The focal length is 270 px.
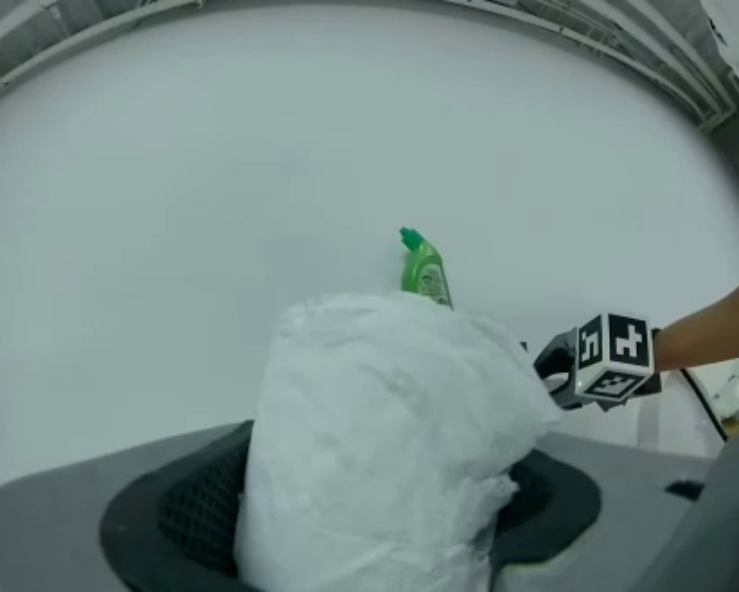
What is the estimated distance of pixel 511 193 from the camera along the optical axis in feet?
1.866

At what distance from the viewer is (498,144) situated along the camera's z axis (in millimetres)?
611

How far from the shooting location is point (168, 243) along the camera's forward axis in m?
0.427

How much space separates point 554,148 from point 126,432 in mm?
1205

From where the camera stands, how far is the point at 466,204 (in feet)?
1.767

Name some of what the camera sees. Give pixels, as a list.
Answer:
- full white toilet paper roll (380, 443)

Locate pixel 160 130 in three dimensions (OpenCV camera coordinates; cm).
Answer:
(-50.6, -40.4, 49.1)

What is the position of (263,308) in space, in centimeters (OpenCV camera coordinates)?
(-17.4, 2.1, 42.6)

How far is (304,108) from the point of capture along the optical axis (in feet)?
1.821

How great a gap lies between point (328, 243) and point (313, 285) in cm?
8.1

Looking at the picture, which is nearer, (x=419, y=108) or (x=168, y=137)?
(x=168, y=137)

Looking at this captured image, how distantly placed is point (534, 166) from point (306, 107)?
598 millimetres

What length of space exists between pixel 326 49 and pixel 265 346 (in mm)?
866

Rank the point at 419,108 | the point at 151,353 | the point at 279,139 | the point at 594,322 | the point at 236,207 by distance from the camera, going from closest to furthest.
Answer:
the point at 594,322 < the point at 151,353 < the point at 236,207 < the point at 279,139 < the point at 419,108

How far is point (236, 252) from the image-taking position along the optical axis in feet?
1.453

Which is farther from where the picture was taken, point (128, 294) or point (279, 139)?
point (279, 139)

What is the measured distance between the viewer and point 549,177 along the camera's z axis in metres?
0.609

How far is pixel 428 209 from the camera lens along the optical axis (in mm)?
521
